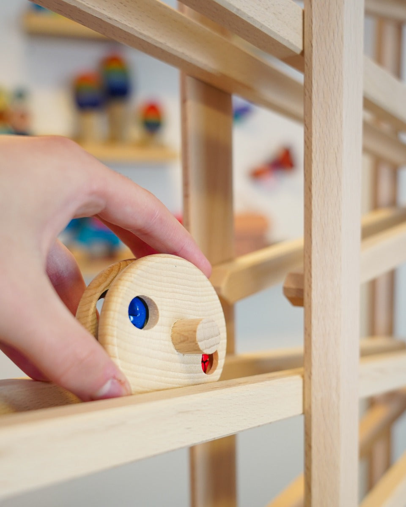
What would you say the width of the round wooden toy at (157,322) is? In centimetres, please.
5.8 centimetres
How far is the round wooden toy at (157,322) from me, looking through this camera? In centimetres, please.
It's about 35.4 centimetres away.
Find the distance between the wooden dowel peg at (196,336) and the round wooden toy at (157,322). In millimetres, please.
They're about 19 millimetres apart.
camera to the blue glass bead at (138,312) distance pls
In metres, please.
I'd say 0.352 metres.
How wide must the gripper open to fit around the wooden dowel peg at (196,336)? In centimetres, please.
Probably around 1.6 centimetres.
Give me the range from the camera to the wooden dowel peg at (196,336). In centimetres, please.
It's 34.9 centimetres away.
